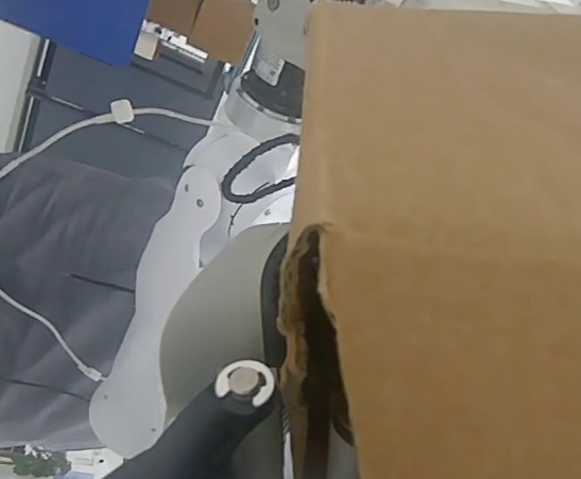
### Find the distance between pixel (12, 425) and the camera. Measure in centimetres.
69.2 centimetres

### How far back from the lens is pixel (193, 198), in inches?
16.4 inches

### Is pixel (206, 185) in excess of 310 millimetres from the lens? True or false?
true

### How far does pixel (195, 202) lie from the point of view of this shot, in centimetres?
41.7 centimetres

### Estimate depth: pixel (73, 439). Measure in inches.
29.3 inches

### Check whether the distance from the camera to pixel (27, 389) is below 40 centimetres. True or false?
false

